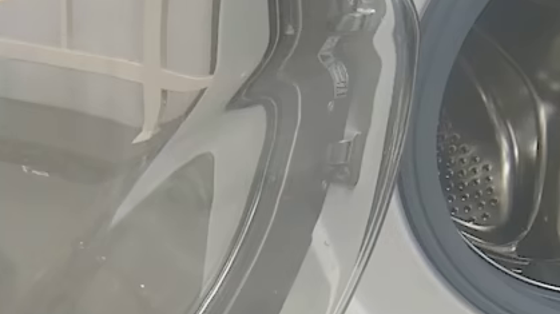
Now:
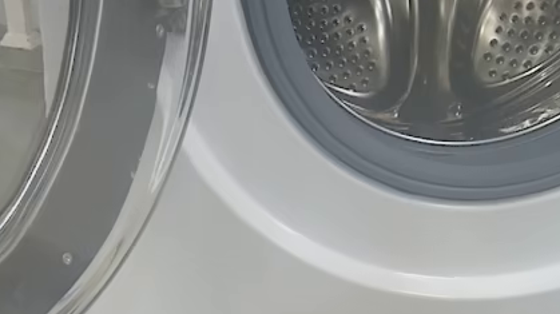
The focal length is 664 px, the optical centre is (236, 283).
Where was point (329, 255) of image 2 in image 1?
out of view
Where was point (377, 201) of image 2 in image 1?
out of view
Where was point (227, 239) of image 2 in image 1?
out of view
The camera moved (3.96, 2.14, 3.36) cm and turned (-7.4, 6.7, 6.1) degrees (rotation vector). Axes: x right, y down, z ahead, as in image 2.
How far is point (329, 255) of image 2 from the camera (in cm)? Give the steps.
Same point in image 1: out of view, so can't triangulate
Depth by eye ≈ 52.0 cm
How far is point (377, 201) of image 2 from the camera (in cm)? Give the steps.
Same point in image 1: out of view, so can't triangulate
Depth by eye ≈ 49.3 cm
